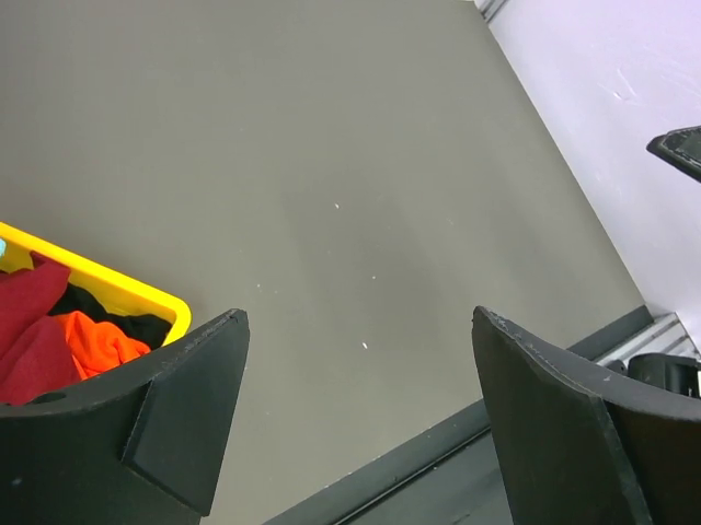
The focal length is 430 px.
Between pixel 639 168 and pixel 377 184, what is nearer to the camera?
pixel 377 184

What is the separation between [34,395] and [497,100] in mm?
807

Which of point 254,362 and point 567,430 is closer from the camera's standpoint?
point 567,430

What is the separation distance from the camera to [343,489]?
443 millimetres

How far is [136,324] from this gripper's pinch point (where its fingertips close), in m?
0.31

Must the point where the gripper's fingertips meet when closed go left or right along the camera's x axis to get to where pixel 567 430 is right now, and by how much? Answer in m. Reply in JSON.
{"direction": "right", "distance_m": 0.039}

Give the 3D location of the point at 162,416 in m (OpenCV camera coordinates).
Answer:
(-0.039, 0.031, 0.085)

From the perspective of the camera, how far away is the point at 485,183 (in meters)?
0.70

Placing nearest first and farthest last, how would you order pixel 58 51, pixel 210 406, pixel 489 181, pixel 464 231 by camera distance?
pixel 210 406 → pixel 58 51 → pixel 464 231 → pixel 489 181

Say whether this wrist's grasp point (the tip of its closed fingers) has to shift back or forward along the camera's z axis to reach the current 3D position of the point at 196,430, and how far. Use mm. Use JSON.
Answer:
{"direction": "back", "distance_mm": 47}

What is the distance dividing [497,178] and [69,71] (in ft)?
2.02

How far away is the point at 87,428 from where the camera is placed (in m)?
0.06

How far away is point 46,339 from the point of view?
0.986ft

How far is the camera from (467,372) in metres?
0.55

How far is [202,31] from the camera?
57.7 cm

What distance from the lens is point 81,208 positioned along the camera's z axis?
436 mm

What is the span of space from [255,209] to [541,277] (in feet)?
1.48

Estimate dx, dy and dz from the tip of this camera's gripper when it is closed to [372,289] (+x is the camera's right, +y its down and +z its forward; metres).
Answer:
(0.020, 0.014, 0.392)

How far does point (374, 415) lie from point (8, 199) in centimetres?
43.4

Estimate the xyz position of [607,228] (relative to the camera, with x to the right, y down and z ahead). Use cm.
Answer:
(50.1, -7.0, 84.5)

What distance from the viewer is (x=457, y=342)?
563 millimetres

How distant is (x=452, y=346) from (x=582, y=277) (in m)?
0.31

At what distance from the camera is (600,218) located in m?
0.85

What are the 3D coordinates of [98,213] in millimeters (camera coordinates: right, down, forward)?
(-268, -51, 440)

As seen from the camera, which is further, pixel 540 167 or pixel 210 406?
pixel 540 167

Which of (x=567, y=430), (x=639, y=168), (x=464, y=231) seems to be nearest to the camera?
(x=567, y=430)

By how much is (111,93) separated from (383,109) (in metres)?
0.37
